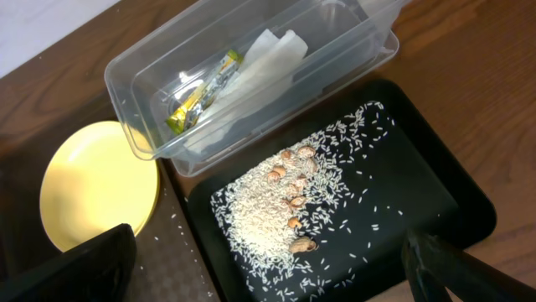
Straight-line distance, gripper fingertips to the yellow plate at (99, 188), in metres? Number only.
0.373
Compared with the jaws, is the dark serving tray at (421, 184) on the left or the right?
right
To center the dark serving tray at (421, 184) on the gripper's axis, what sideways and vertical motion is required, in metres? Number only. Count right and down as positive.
[0.171, 0.087]
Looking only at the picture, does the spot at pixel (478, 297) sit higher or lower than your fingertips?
lower
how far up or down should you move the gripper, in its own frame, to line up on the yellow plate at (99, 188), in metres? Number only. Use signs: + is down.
0.138
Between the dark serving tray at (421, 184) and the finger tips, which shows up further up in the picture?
the dark serving tray at (421, 184)
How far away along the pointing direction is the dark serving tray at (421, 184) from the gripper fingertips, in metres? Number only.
0.185
